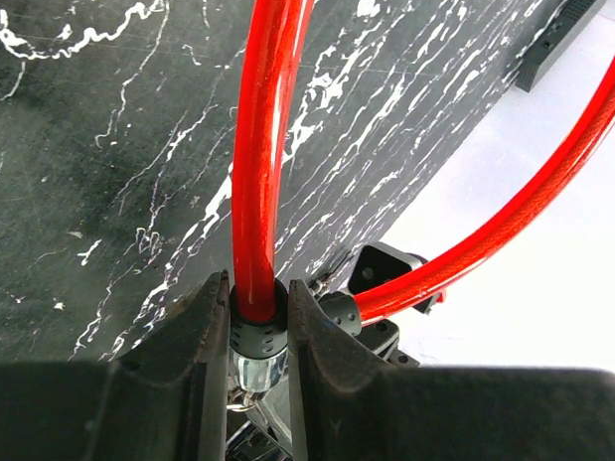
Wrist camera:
measured distance the spot at pixel x=366, y=113 to the spot at pixel x=106, y=81 (inches)	9.1
the spot at pixel x=366, y=113-the spot at pixel x=106, y=81 closer to camera	spot at pixel x=106, y=81
nearest pick (the spot at pixel x=63, y=337, the spot at pixel x=145, y=358)	spot at pixel x=145, y=358
the spot at pixel x=259, y=154 vs the spot at pixel x=534, y=107 closest	spot at pixel x=259, y=154
the spot at pixel x=366, y=354 depth (inches)	3.3
